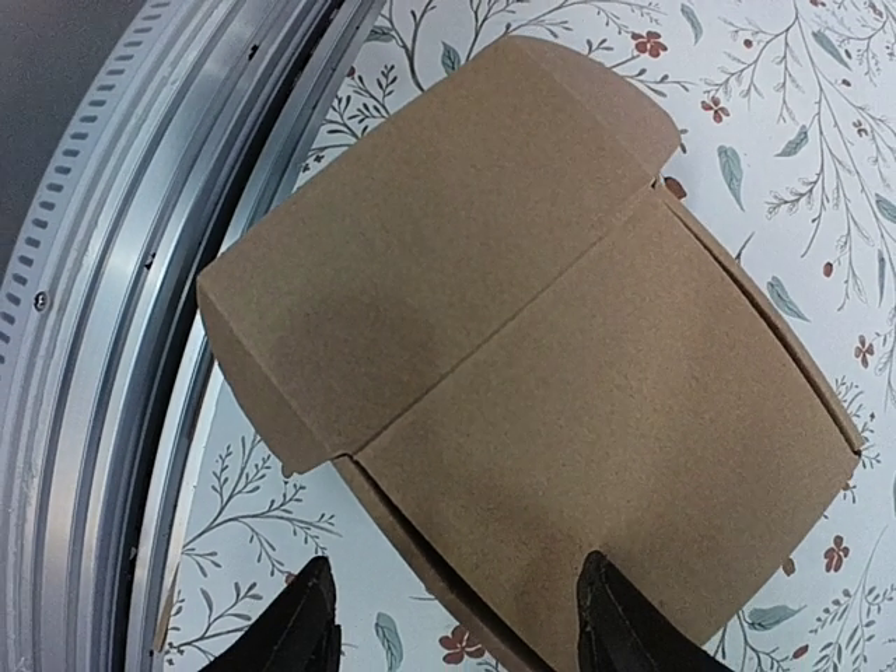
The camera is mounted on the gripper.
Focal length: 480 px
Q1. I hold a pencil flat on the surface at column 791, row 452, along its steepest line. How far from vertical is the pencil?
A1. About 89°.

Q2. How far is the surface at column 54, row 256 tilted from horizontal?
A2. About 0°.

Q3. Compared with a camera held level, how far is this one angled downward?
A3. About 81°.

